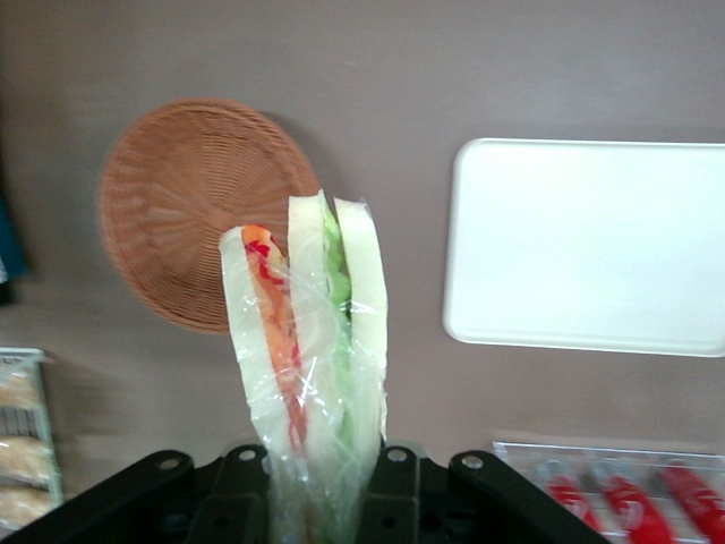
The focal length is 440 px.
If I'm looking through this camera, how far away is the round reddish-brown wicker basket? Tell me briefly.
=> I'd say 58.7 centimeters.
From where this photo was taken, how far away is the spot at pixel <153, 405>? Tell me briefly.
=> About 68.0 centimeters.
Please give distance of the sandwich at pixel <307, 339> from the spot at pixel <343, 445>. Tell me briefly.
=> I'd say 3.1 centimeters.
